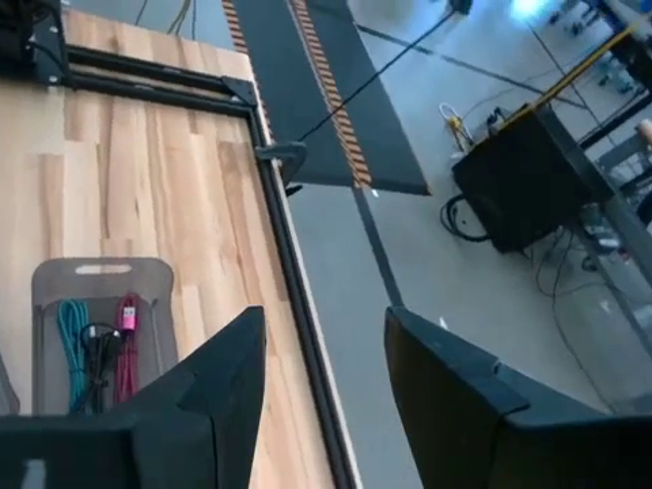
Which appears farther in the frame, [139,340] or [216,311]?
[216,311]

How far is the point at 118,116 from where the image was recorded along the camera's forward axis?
0.650 meters

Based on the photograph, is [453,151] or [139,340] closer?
[139,340]

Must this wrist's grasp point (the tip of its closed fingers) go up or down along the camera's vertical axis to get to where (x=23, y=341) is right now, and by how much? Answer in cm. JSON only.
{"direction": "down", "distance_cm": 8.4}

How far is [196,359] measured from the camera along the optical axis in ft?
0.246

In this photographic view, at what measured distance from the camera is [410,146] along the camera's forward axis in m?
2.843

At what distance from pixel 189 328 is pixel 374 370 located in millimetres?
1384

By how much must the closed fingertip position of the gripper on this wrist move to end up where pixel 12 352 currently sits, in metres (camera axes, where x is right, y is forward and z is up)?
(-0.328, 0.321, -0.093)

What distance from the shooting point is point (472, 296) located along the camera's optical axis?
240.9cm

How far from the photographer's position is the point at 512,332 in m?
2.442

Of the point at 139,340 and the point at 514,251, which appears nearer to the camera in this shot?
the point at 139,340

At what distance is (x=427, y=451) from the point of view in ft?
0.272

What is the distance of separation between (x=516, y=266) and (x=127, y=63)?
2585mm

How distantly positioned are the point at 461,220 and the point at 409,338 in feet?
8.838

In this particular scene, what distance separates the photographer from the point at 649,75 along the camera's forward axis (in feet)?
8.817

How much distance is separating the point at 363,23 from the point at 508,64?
1.877 m

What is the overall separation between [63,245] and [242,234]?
24.6 centimetres

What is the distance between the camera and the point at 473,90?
3.796 m

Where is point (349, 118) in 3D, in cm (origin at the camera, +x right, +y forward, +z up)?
(13.3, 263.7, 74.2)

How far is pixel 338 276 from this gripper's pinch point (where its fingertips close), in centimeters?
186.7

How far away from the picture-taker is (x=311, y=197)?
6.978 ft

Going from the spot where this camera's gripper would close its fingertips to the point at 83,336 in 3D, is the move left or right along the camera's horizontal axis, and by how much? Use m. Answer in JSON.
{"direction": "left", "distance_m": 0.266}

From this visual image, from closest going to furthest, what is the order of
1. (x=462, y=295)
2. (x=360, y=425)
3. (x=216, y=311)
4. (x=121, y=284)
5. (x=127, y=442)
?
(x=127, y=442) < (x=121, y=284) < (x=216, y=311) < (x=360, y=425) < (x=462, y=295)

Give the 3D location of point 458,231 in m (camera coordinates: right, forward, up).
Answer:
(0.747, 2.593, 0.073)

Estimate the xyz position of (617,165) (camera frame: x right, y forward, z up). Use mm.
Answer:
(1604, 2577, 439)

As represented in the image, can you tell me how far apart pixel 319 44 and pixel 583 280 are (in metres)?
2.327

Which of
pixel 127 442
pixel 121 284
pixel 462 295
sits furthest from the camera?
pixel 462 295
